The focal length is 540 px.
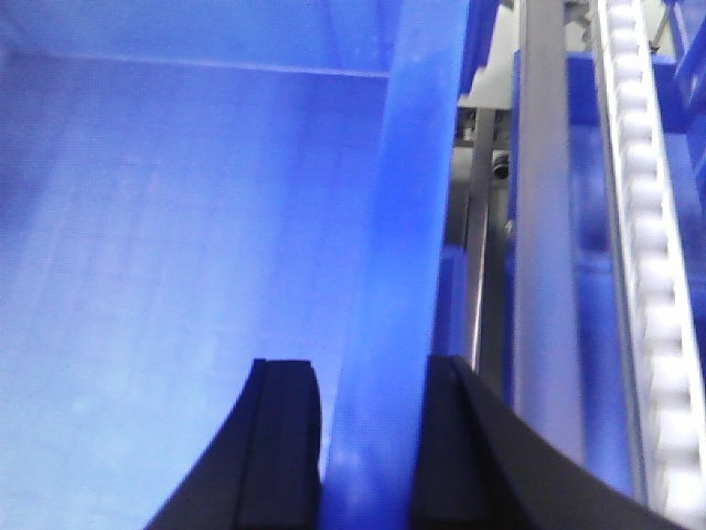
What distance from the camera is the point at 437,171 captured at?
0.434 ft

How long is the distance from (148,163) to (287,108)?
8.3cm

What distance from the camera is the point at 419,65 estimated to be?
0.525ft

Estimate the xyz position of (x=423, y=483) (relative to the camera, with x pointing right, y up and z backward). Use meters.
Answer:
(0.010, -0.035, -0.081)

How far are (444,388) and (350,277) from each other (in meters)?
0.18

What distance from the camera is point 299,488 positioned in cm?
7.5

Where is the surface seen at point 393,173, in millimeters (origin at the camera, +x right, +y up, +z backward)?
(10, 18, -134)

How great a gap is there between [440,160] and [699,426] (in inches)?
10.93

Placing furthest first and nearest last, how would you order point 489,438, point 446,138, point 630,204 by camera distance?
1. point 630,204
2. point 446,138
3. point 489,438

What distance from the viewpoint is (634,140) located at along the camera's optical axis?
0.45 metres

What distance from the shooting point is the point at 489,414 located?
0.09 meters

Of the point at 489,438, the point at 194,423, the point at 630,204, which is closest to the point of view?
the point at 489,438

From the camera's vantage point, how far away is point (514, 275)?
0.36 m

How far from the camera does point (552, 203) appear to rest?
0.39 metres

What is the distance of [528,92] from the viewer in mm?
446

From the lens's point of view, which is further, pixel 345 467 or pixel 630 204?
pixel 630 204

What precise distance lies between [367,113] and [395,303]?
0.707 ft

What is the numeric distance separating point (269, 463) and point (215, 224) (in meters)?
0.22

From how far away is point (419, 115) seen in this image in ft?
0.48

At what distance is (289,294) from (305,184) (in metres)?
0.06

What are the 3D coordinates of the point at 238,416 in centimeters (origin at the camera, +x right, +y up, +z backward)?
(-1.9, -2.8, -9.1)

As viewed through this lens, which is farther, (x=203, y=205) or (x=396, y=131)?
(x=203, y=205)

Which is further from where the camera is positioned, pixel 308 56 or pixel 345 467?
pixel 308 56
